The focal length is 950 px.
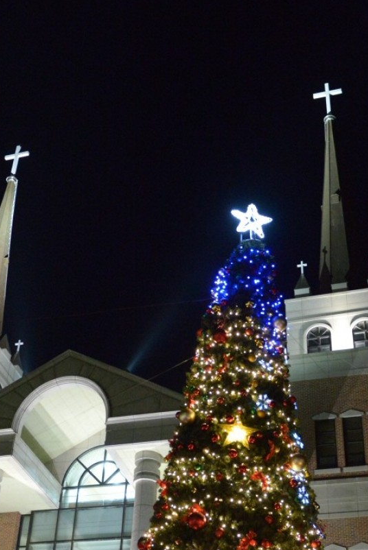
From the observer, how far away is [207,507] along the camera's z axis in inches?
744

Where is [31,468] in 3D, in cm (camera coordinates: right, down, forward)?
(-459, 584, 2852)

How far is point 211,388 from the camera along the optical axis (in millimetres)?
20955

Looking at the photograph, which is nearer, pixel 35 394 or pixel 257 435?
pixel 257 435

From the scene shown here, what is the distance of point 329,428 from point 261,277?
29.1ft

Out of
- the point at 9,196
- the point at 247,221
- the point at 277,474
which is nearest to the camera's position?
the point at 277,474

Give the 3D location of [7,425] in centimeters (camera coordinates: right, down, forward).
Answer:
(-521, 446, 2788)

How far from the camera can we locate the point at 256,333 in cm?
2193

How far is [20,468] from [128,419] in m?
3.81

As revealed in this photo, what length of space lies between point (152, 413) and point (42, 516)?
6.66 meters

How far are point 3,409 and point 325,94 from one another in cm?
2185

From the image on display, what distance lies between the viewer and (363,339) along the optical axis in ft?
111

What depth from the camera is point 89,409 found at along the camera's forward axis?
97.3 feet

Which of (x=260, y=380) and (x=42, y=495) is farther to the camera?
(x=42, y=495)

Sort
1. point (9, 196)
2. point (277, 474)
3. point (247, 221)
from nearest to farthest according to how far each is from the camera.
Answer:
point (277, 474), point (247, 221), point (9, 196)

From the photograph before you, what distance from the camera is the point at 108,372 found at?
27990 millimetres

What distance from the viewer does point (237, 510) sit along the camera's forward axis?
18.7 metres

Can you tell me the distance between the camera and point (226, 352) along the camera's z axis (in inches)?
848

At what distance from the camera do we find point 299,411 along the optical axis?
102 feet

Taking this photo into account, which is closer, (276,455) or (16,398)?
(276,455)

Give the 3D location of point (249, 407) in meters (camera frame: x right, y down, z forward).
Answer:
(1.37, 2.81, 20.45)

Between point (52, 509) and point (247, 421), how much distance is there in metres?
12.4

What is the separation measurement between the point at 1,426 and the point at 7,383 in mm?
10910
